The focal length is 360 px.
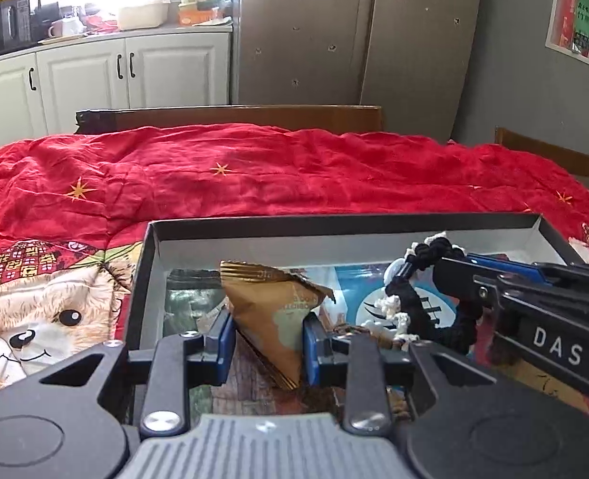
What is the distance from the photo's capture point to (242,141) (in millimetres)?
360

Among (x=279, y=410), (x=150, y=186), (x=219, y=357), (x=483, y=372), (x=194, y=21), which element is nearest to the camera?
(x=483, y=372)

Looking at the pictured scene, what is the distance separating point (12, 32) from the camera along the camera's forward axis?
0.993m

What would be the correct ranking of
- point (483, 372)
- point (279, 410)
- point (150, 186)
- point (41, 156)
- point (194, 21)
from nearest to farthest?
point (483, 372)
point (279, 410)
point (150, 186)
point (41, 156)
point (194, 21)

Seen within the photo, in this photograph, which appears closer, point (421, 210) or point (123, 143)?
point (421, 210)

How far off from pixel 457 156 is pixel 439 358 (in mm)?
410

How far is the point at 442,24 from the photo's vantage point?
107.1cm

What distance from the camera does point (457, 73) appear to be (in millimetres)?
1203

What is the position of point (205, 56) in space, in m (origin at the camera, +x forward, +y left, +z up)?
(1.322, 0.365, 0.775)

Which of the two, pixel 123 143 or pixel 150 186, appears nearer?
pixel 150 186

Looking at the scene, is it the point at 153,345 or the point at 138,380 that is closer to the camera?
the point at 138,380

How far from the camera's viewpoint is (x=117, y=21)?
120.1 cm

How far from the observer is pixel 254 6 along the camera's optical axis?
94.6 cm

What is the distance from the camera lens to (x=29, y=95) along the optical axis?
1197 mm

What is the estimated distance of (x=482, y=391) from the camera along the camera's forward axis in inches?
2.61

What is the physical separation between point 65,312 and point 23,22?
1.652 meters

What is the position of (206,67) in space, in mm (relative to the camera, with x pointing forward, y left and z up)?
(1349, 367, 734)

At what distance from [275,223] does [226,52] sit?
1384 mm

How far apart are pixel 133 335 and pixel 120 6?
161.9 cm

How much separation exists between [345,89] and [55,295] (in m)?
1.198

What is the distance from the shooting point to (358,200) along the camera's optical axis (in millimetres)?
307

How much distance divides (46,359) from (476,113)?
1.556 metres

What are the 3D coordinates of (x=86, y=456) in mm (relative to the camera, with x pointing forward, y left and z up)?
(44, 34, -37)
